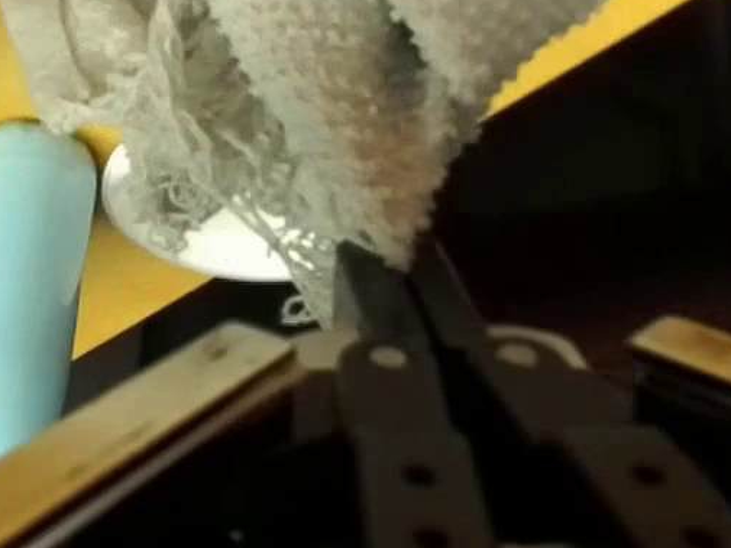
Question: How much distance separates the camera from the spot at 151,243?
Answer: approximately 614 millimeters

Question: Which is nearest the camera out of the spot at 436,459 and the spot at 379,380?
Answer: the spot at 436,459

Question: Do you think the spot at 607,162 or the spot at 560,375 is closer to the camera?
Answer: the spot at 560,375

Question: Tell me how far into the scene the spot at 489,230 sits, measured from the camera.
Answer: approximately 1317 millimeters

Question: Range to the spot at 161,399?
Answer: approximately 115 millimeters

